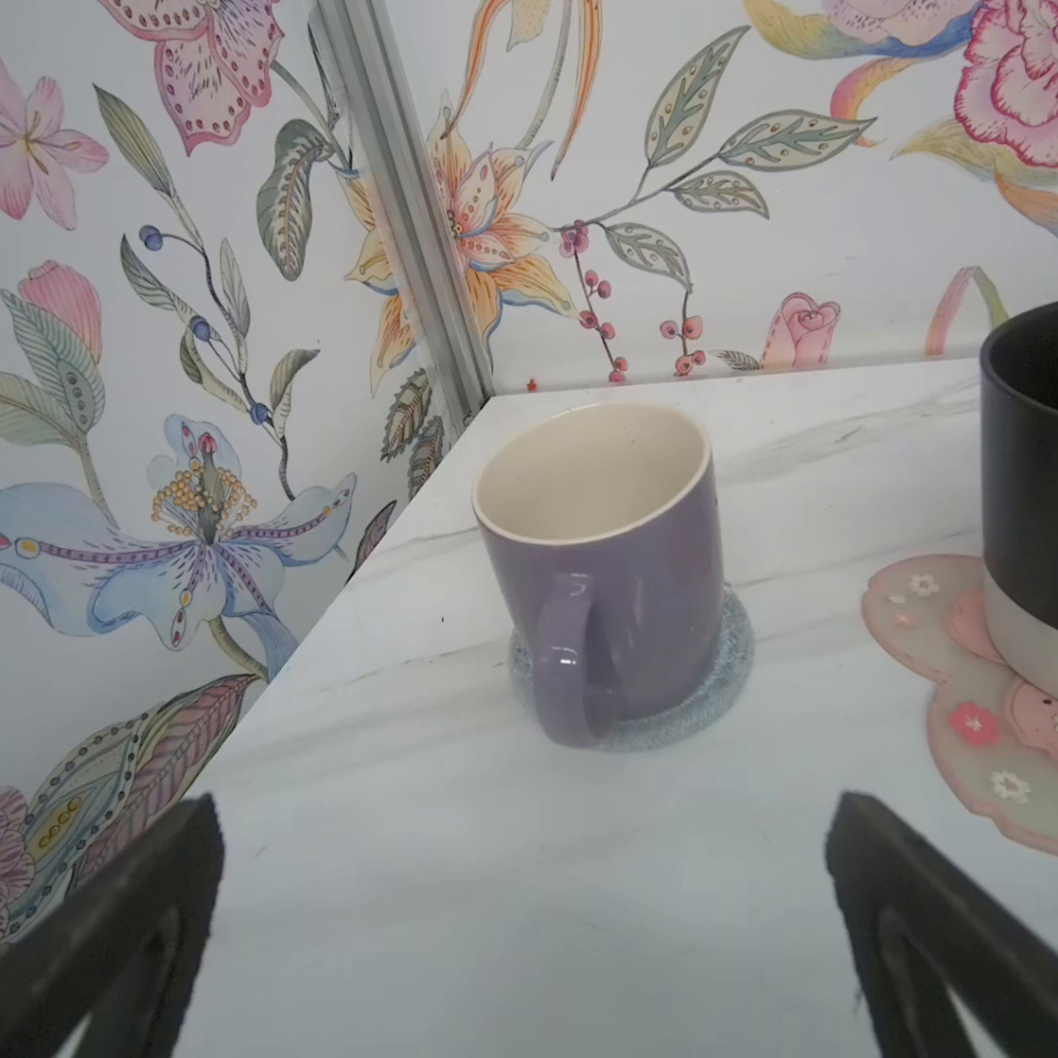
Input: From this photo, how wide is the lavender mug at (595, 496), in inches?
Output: 3 inches
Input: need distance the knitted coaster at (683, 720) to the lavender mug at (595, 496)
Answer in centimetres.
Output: 9 centimetres
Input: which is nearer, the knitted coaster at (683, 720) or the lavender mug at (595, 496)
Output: the knitted coaster
